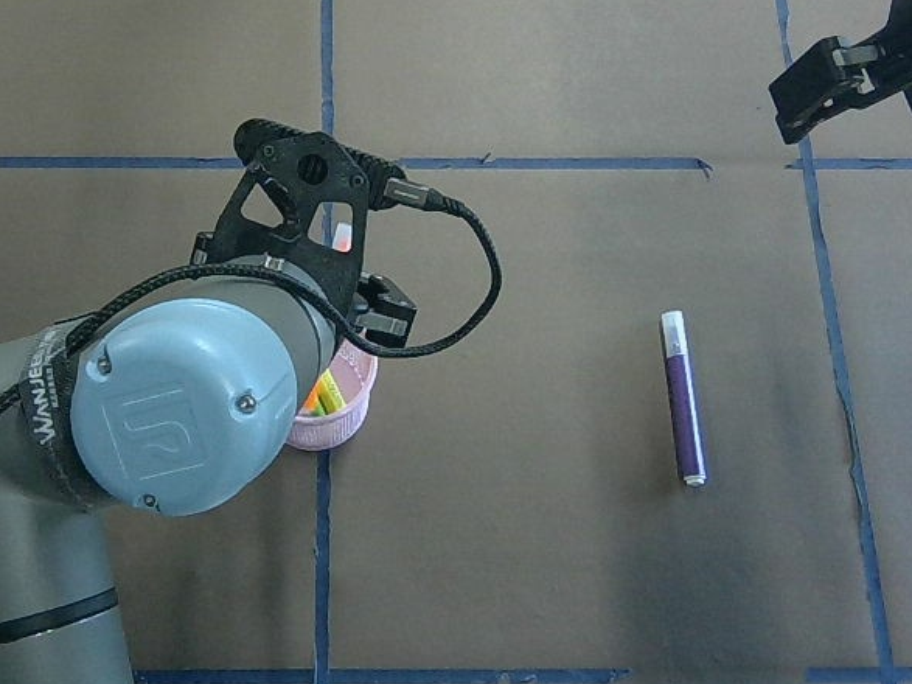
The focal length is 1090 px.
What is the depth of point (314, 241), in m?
0.526
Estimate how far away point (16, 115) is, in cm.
91.2
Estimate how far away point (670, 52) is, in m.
0.936
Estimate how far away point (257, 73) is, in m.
0.928
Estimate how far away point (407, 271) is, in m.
0.867
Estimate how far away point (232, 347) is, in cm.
39.3
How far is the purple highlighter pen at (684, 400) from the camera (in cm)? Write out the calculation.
True span ≈ 13.5 cm
Edge pixels: (673, 313), (694, 488)
Span in the image = √((694 - 673)² + (488 - 313)²) = 176 px
Distance from the camera = focal length × true span / span in the image = 1090 × 13.5 / 176 = 83.6 cm
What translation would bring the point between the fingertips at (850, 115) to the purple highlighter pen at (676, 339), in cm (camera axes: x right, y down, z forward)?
-7.4, 15.1, 13.1
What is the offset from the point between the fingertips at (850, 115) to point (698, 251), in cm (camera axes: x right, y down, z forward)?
-4.5, 8.1, 16.9
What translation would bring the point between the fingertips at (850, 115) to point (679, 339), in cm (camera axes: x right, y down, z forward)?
-7.2, 15.1, 13.1
